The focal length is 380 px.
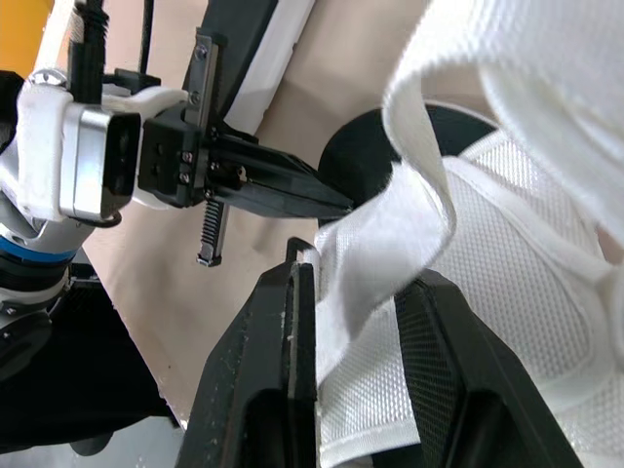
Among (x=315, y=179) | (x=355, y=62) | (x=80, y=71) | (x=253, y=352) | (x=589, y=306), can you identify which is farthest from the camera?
(x=355, y=62)

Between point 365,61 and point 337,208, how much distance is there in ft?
0.334

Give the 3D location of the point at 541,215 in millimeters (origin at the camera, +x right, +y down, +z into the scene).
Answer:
(69, -6, 115)

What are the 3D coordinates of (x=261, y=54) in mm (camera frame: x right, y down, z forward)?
(-32, -112, 233)

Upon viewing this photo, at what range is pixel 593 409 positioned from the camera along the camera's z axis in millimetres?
95

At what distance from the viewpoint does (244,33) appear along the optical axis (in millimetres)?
239

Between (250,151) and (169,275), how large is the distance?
171mm

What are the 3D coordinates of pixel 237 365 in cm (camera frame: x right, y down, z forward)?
(-1.2, 2.1, 6.2)

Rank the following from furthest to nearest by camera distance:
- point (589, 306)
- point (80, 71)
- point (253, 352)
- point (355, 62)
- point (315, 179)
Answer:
point (355, 62) > point (315, 179) > point (80, 71) > point (589, 306) > point (253, 352)

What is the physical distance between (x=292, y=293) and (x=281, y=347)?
15 mm

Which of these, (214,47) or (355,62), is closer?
(214,47)

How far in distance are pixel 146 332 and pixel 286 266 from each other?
28.3 centimetres

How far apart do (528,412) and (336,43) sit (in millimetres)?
229

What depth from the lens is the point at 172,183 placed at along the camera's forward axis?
6.98 inches

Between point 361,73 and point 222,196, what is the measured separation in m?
0.109

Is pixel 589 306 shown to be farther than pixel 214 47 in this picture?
No

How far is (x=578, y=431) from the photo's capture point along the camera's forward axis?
0.096 metres

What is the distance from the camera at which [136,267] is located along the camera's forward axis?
1.128 ft

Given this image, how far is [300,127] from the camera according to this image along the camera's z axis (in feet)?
0.794

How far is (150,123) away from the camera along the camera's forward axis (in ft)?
0.572

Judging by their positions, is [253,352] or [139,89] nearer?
[253,352]

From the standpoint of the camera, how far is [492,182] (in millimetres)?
125

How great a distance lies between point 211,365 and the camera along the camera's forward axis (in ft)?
0.210
